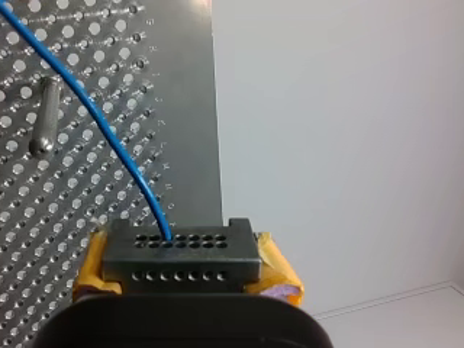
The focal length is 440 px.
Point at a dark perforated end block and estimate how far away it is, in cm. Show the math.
Position in the image: (208, 261)
Endpoints: (103, 255), (258, 255)
Apparent size = 258 - 103 = 155 px
True size: about 4.0 cm
Distance = focal length * true size / apparent size = 440 * 4.0 / 155 = 11.4 cm
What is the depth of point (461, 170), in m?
1.34
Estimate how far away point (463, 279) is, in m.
1.52
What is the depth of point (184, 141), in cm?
38.4
